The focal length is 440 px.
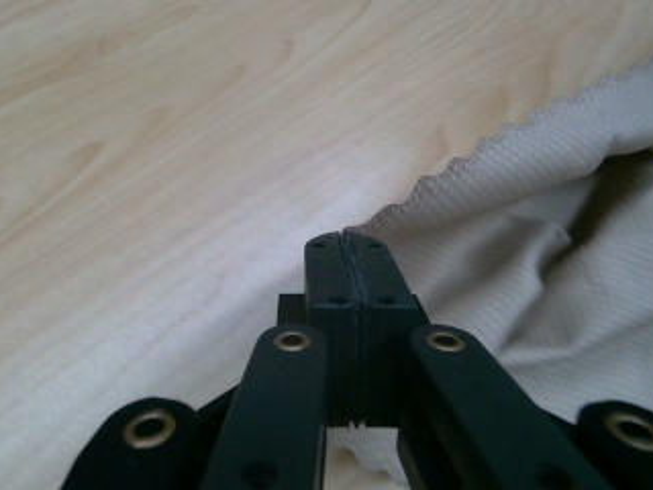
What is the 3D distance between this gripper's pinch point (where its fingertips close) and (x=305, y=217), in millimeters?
80

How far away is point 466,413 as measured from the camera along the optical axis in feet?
0.189

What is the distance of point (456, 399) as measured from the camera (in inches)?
2.37

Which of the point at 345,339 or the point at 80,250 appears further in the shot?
the point at 80,250

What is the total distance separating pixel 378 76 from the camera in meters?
0.238

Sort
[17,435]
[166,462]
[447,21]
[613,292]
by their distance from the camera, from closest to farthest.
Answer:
[166,462], [17,435], [613,292], [447,21]

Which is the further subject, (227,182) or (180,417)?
(227,182)

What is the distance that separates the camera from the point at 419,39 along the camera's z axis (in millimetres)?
256

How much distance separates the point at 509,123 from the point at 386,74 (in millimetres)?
68

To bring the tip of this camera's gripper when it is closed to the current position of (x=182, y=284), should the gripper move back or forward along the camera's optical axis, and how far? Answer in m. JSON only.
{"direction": "forward", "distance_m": 0.056}

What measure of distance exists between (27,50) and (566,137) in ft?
0.846

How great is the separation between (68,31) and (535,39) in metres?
0.266

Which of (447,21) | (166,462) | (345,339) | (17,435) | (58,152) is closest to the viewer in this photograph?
(166,462)

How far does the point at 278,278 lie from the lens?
0.574 feet

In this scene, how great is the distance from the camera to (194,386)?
0.152 m

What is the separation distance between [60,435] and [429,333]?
13.2 cm

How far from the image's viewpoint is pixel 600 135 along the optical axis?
0.150m

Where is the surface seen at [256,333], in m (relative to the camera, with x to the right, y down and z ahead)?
(-0.026, 0.033, 0.163)

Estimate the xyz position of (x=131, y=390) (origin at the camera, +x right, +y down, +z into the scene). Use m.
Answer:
(-0.068, 0.051, 0.149)

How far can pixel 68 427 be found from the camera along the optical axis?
14.1cm

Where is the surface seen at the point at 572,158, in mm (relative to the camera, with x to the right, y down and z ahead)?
(80, -28, 150)

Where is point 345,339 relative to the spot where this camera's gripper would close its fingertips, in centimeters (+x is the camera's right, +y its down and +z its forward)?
(0.1, 1.0, -3.3)

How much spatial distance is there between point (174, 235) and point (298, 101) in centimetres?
9.5

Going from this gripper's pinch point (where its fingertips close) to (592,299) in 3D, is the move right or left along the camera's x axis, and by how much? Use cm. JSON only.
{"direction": "right", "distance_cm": 9.6}

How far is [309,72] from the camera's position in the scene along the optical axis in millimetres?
235

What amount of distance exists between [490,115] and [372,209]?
0.290 ft

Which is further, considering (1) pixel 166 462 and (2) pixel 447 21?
(2) pixel 447 21
